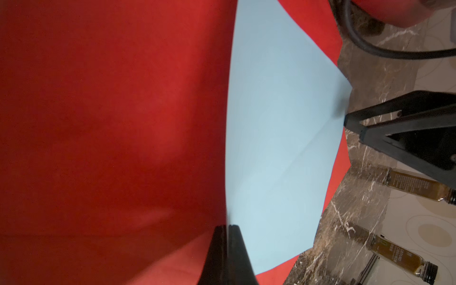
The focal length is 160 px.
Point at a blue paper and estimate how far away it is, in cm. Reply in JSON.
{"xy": [288, 91], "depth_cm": 10.9}
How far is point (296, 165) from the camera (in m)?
0.134
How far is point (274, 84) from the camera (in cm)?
9.9
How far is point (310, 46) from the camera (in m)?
0.115
